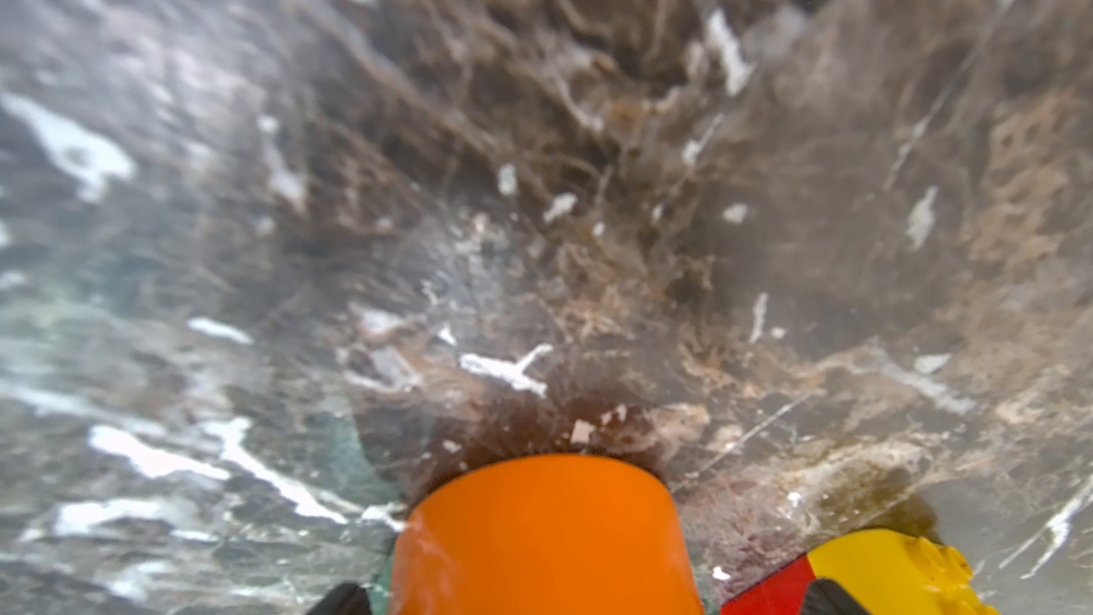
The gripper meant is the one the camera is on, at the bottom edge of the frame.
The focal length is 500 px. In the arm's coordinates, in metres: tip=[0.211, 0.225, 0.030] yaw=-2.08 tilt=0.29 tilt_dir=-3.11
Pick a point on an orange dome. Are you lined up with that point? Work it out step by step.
Orange dome: at (537, 576)
Where the gripper would land: (589, 610)
Gap right in the picture ≈ -0.010 m
Gap up in the picture ≈ 0.017 m
Picture right, in the arm's axes = (cos(yaw), sin(yaw)) = (cos(-2.08), sin(-2.08)) = (-0.487, -0.873)
Picture up, in the arm's axes = (-sin(yaw), cos(yaw)) = (0.873, -0.487)
Move = gap right * picture right + gap up * picture up = -0.010 * (-0.487, -0.873) + 0.017 * (0.873, -0.487) = (0.020, 0.000) m
New position = tip + move = (0.211, 0.225) + (0.020, 0.000) = (0.231, 0.225) m
Length of the move = sqrt(0.020^2 + 0.000^2) = 0.02000 m
Lined up (within 0.02 m)? 0.02000 >= 0.02, so no
